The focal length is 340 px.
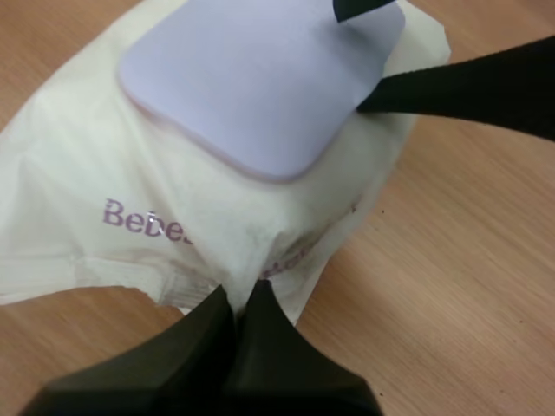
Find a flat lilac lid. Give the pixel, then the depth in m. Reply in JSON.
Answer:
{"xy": [261, 78], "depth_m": 0.106}

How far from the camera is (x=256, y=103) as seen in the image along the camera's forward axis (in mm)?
103

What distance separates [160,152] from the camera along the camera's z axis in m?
0.096

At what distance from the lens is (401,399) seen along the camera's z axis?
152mm

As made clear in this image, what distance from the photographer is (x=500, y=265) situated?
19.9cm

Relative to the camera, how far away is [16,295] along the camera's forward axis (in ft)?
0.410

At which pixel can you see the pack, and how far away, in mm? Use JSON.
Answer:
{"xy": [131, 209], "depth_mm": 100}

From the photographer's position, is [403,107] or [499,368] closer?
[403,107]

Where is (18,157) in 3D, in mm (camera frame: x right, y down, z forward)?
(-80, -15, 100)

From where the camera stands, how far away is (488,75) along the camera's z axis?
0.091 meters

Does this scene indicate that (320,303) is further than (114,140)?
Yes

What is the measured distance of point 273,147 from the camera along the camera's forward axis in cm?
10.0

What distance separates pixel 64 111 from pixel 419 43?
0.145 metres

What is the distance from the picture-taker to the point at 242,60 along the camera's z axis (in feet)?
0.349

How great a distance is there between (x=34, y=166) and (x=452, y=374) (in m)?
0.194

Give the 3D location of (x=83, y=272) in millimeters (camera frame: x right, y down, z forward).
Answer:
(-70, 23, 116)

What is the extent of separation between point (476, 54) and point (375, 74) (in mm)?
219

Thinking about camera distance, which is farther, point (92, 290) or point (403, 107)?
point (92, 290)

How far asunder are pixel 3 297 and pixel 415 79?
0.549 feet
